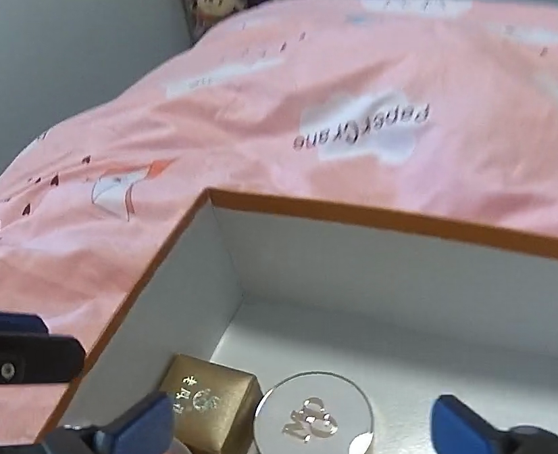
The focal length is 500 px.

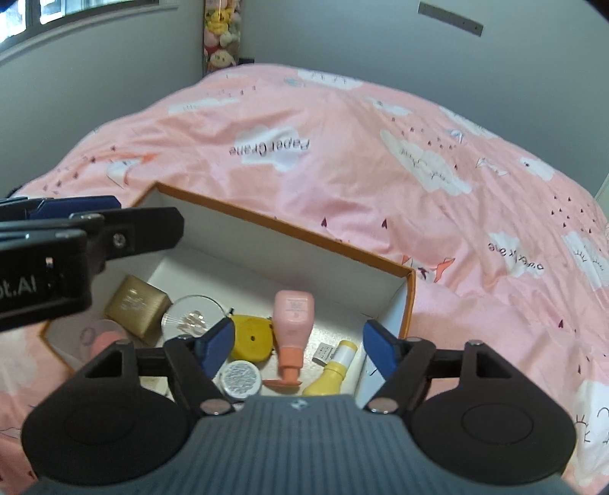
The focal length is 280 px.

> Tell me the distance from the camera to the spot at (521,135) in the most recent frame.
~1420 millimetres.
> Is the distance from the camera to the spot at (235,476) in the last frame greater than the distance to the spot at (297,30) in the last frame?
No.
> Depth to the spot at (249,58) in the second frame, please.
~1715 millimetres.
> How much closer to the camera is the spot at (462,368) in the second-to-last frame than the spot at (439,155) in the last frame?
288 millimetres.
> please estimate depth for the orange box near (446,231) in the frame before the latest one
~285 millimetres.
